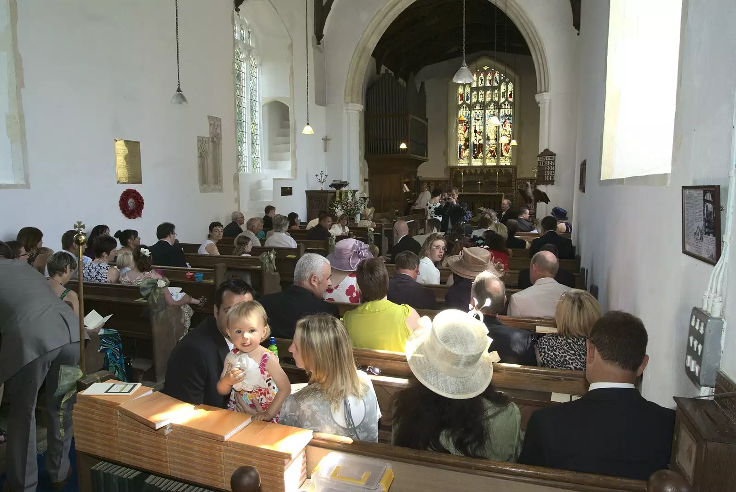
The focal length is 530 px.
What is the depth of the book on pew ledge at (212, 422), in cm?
168.7
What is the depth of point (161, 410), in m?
1.769
